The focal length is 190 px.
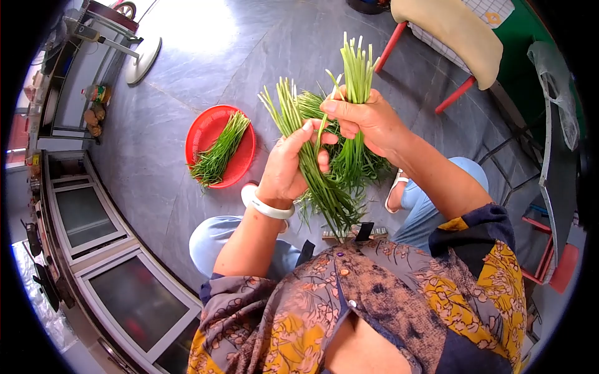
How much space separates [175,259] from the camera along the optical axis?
86.6cm

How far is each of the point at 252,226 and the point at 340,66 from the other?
71.6 cm

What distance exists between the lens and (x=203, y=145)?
84.0cm

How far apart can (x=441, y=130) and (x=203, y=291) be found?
952 millimetres

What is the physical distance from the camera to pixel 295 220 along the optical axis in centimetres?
77.6

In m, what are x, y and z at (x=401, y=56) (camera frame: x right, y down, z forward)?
(0.460, -0.558, 0.614)

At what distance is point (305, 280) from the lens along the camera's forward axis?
273mm

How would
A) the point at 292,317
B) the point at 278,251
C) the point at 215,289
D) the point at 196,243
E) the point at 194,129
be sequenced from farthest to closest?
the point at 194,129, the point at 278,251, the point at 196,243, the point at 215,289, the point at 292,317

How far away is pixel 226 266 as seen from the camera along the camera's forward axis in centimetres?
27.6

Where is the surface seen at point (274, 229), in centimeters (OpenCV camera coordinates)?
(-3.6, 7.5, 29.9)

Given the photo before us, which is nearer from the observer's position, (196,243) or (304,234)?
(196,243)

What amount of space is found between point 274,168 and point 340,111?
118mm

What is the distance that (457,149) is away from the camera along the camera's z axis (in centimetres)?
62.5

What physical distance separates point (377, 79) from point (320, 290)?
776mm

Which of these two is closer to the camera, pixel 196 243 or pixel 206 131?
pixel 196 243

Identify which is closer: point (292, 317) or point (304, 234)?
point (292, 317)

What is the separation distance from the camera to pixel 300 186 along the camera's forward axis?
299mm

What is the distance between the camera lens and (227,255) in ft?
0.920

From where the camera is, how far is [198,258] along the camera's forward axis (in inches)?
12.67

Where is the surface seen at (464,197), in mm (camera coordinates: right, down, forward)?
(242, 22, 198)

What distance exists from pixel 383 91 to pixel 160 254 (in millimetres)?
1470

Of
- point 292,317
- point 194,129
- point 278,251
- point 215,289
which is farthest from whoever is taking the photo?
point 194,129

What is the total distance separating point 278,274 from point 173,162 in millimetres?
836
